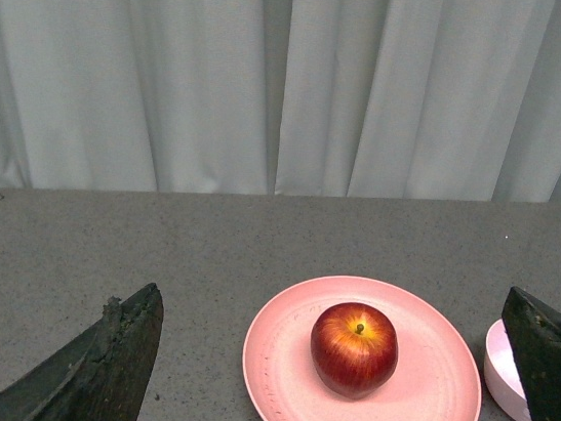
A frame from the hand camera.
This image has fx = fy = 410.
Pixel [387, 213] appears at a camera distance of 26.4 in.
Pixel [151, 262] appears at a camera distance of 21.3 in.
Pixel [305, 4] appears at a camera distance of 21.3 in.
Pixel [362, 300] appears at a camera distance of 18.6 in.
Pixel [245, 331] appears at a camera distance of 17.7 in.
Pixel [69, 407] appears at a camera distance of 2.5 in.
